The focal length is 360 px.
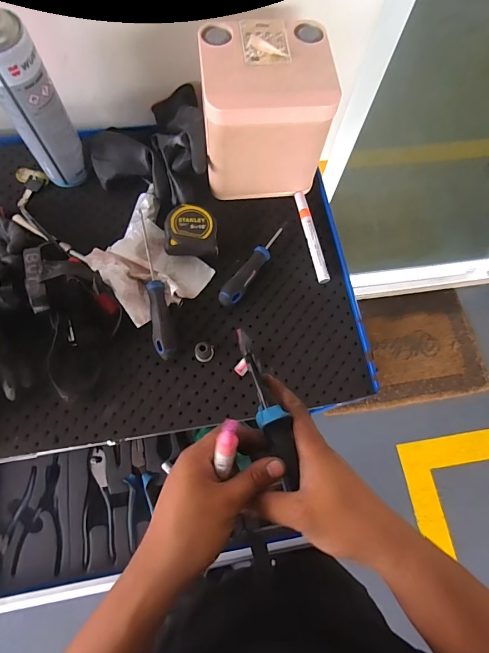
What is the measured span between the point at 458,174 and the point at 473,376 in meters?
0.885

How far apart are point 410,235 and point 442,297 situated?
299 mm

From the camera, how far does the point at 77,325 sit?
0.451 m

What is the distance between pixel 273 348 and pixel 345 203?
3.980 feet

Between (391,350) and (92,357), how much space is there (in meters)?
1.290

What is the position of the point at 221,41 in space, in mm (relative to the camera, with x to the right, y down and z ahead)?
(-27, -329, 417)

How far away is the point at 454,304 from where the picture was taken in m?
1.494

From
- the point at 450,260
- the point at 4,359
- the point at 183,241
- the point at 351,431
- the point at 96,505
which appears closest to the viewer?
the point at 4,359

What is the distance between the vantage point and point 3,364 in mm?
407

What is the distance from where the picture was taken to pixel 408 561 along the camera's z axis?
0.266 metres

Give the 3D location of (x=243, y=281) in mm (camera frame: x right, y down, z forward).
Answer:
(-2, -59, 472)

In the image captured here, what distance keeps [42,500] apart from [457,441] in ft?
4.351

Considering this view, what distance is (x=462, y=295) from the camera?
164.8 centimetres

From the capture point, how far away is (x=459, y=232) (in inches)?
62.93

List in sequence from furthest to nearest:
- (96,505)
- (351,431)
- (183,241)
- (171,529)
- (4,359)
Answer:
(351,431) > (96,505) > (183,241) > (4,359) > (171,529)

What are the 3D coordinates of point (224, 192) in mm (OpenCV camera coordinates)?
(-28, -189, 509)

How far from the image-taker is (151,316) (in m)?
0.451

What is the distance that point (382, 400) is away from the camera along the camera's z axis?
1377mm

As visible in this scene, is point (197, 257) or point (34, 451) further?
point (197, 257)

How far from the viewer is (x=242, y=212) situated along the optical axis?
53.1cm

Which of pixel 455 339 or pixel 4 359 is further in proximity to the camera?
pixel 455 339

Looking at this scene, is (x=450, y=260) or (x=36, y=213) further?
(x=450, y=260)

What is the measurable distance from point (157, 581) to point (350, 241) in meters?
1.470
